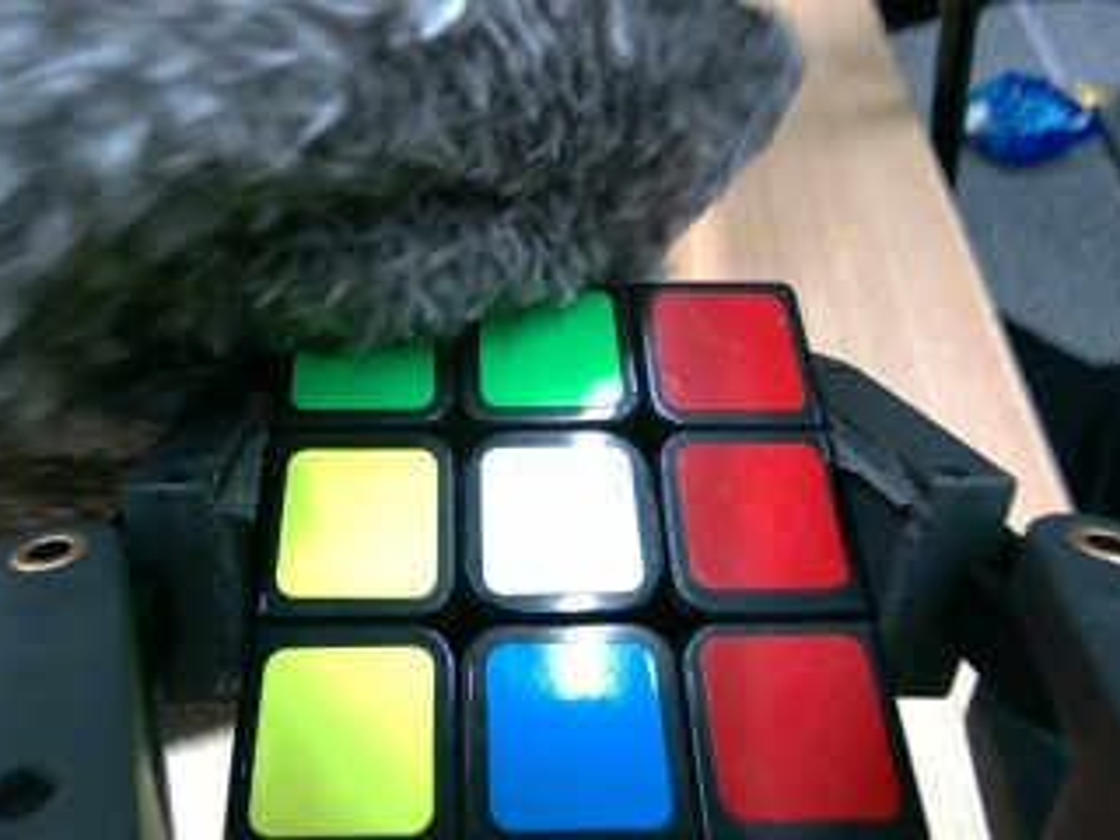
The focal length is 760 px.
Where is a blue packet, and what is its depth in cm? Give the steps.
Position in the image: (1027, 120)
Endpoints: (974, 140), (1066, 98)
Apparent size = √((1066 - 974)² + (140 - 98)²) = 101 px
True size ≈ 15.4 cm
Depth = focal length · true size / apparent size = 760 · 15.4 / 101 = 115.9 cm
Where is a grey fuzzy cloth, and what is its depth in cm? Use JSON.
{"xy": [78, 194], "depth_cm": 7.6}
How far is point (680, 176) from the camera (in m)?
0.111
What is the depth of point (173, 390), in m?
0.096
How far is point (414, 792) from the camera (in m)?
0.068
